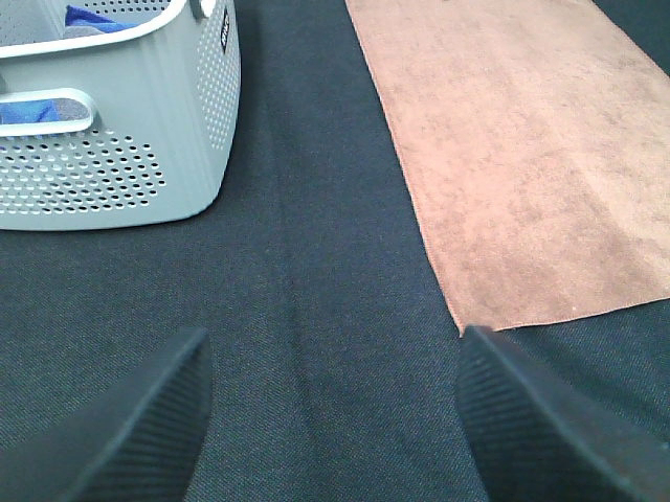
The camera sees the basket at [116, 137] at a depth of 37.9cm.
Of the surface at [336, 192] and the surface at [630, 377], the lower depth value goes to the surface at [630, 377].
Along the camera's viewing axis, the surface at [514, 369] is 9.4cm out.
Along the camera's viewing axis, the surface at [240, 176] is 50.9cm out.
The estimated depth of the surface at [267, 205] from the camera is 48.4cm.
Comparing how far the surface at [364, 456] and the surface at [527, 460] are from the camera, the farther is the surface at [364, 456].
